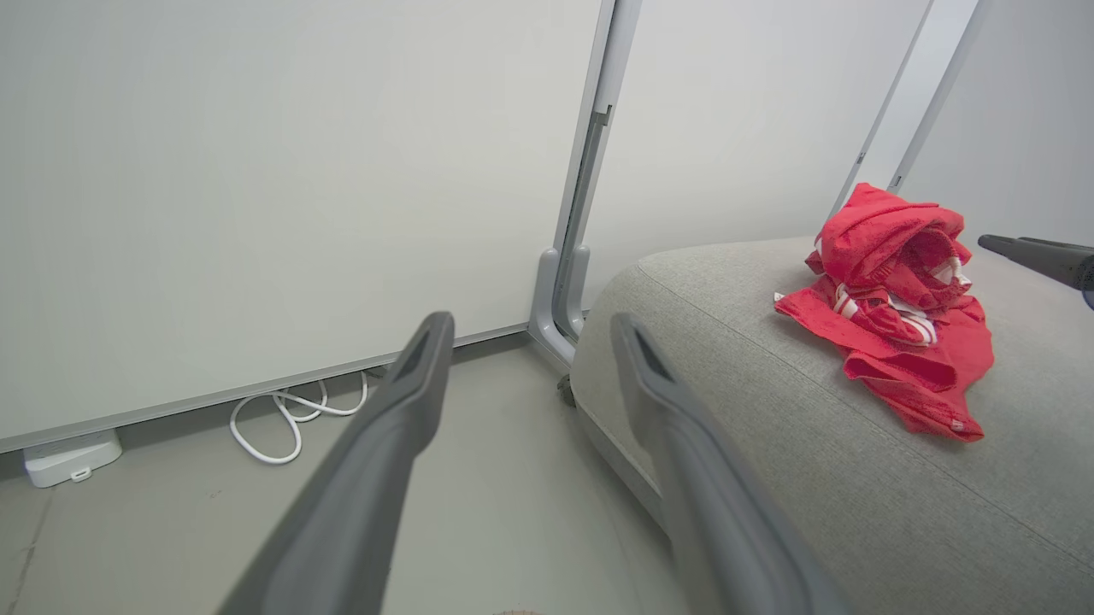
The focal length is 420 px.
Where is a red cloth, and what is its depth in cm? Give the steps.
Pixel: (886, 304)
Edge pixels: (824, 226), (987, 369)
Size in the image = sqrt((987 - 824)**2 + (369 - 226)**2) = 217 px
True size ~ 18.2 cm
Depth = focal length * true size / size in the image = 420 * 18.2 / 217 = 35.2 cm
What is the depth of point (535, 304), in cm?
83.0
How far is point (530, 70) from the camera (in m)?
0.589
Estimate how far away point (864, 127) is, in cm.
119.8
